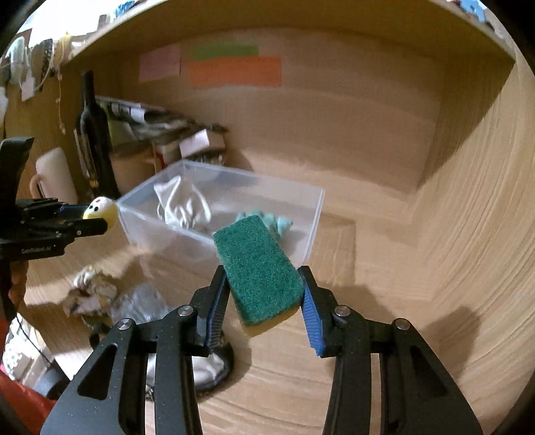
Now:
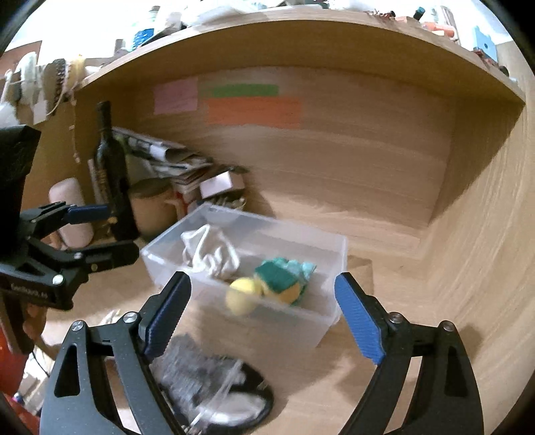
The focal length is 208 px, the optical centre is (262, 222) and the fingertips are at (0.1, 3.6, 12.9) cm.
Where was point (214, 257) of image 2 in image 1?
[185, 209]
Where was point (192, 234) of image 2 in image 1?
[163, 185]
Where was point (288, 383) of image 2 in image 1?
[252, 342]
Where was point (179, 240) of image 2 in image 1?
[154, 195]
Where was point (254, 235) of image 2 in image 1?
[230, 190]
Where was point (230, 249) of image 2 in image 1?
[202, 202]
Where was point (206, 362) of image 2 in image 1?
[163, 312]
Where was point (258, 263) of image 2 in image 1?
[234, 218]
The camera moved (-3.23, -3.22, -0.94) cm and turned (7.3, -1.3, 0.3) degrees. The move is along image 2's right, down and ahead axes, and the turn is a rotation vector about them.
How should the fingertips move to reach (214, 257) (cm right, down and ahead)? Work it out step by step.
Same point in image 1: (185, 209)
Lens distortion: too large to triangulate
Depth by eye ≈ 28.9 cm
Right of the camera ≈ -6.8 cm
Down from the camera ≈ 5.0 cm
From the fingertips = (right, down, depth) - fingertips = (-6.8, 5.0, 28.9) - (0.1, 3.6, 12.9) = (-6.9, 1.4, 16.0) cm
Between the fingers? no
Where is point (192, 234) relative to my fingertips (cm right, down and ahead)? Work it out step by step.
Same point in image 1: (163, 185)
Lens distortion: too large to triangulate
Depth by eye ≈ 28.2 cm
Right of the camera ≈ -9.9 cm
Down from the camera ≈ 1.6 cm
From the fingertips = (right, down, depth) - fingertips = (-9.9, 1.6, 28.2) - (0.1, 3.6, 12.9) = (-10.0, -2.0, 15.3) cm
Between the fingers? no
